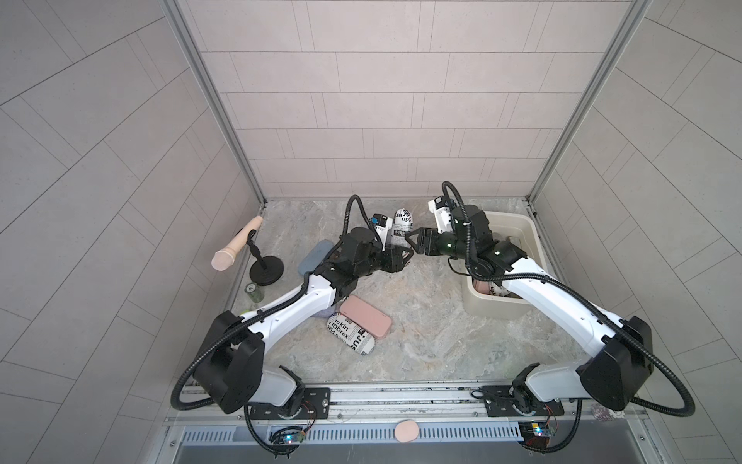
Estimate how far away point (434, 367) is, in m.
0.802
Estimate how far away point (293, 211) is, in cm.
117.8
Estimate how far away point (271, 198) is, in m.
1.239
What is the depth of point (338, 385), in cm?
77.0
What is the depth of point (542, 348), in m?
0.833
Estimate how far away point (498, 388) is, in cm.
76.2
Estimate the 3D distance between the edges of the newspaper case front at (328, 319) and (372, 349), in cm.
15.8
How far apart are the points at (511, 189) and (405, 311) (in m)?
0.724
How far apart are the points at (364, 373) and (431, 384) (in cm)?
18.6
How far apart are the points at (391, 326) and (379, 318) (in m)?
0.046
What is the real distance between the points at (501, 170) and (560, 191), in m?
0.228
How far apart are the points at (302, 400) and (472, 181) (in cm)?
98.3
